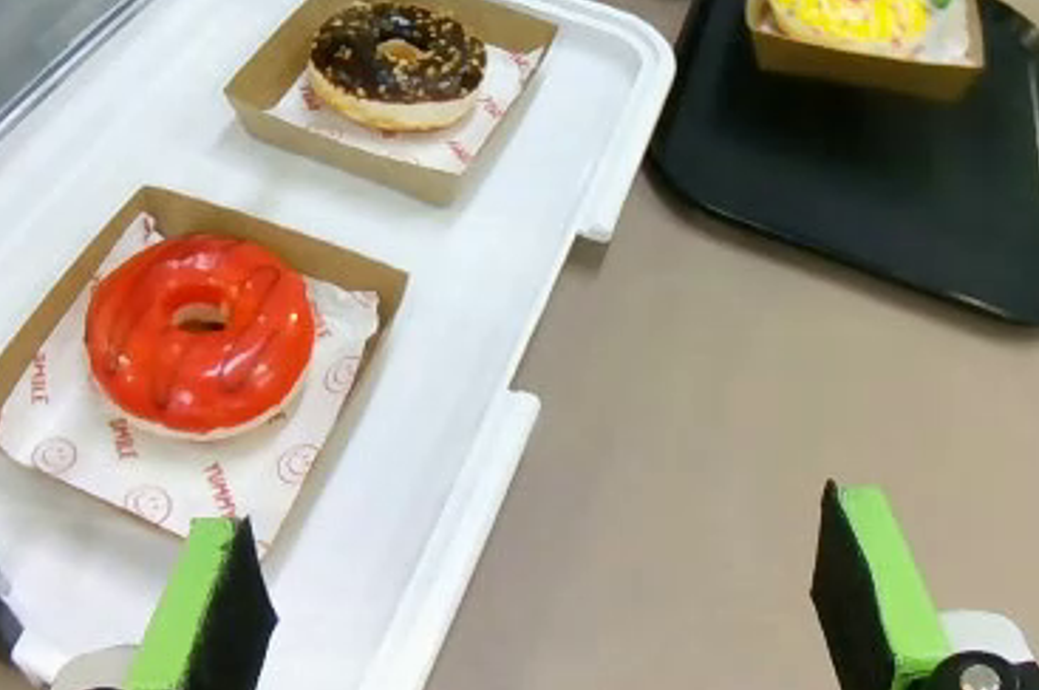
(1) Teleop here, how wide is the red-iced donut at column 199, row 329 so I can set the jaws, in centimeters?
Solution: roughly 8.8 cm
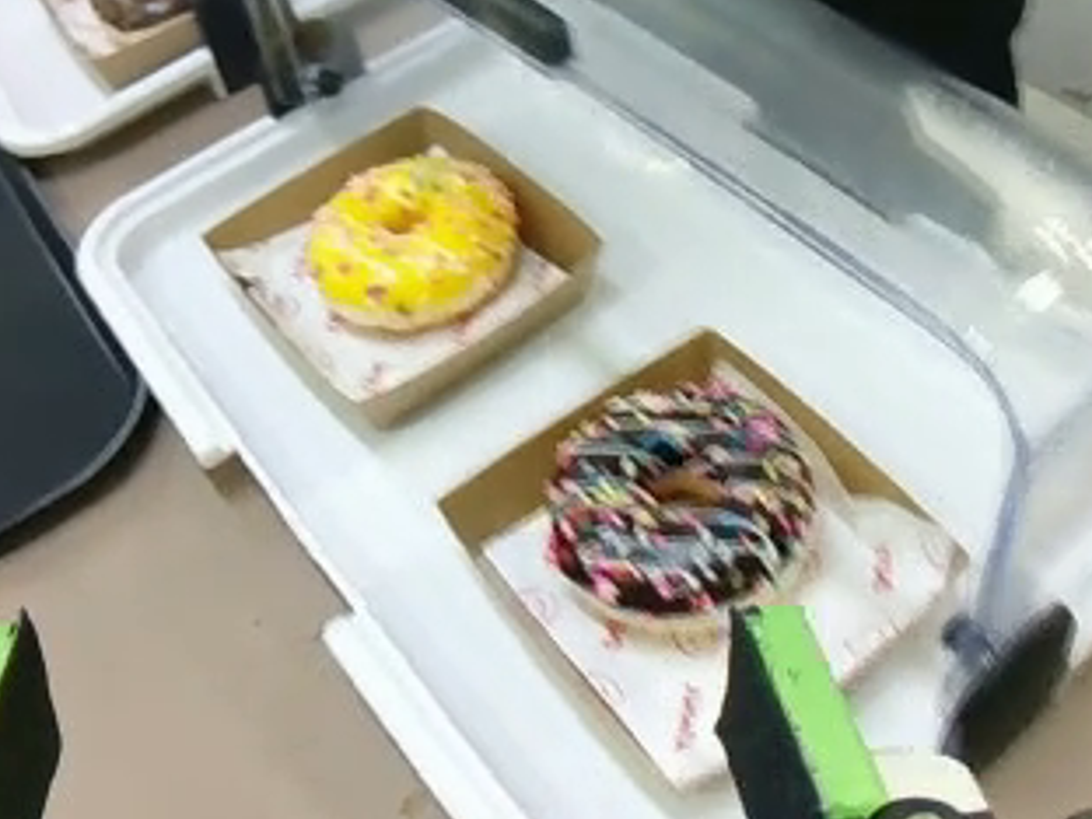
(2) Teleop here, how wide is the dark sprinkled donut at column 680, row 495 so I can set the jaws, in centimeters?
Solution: roughly 9.1 cm
